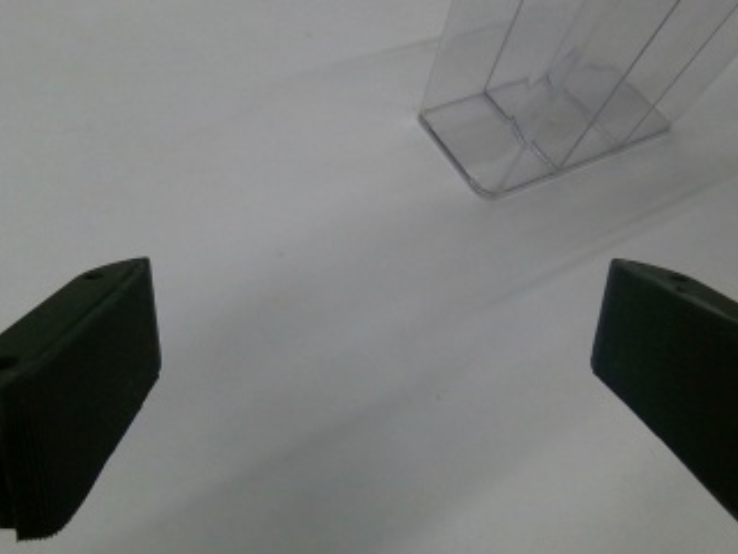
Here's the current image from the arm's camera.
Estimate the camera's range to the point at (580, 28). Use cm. 16 cm
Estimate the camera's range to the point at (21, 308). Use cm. 17 cm
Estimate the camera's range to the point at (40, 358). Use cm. 6 cm
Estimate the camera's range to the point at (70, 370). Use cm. 7 cm
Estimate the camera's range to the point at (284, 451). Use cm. 16 cm
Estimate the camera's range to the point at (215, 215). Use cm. 20 cm
